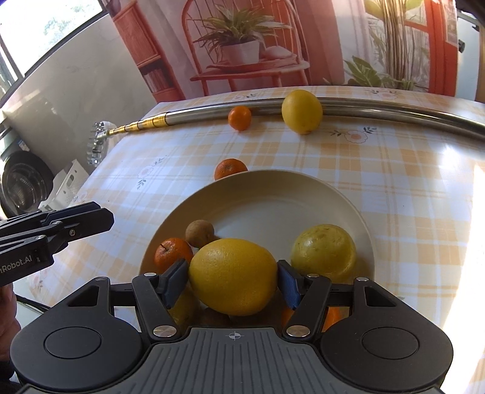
If the yellow-green fruit at (324, 251) were nudged slightly rightward in the image, would it get farther sideways from the big yellow citrus at (233, 275)? yes
Seen from the reverse side of a transparent slide of this photo, which side of the yellow-green fruit at (324, 251) is the small brown fruit at (200, 233) on: left or right? right
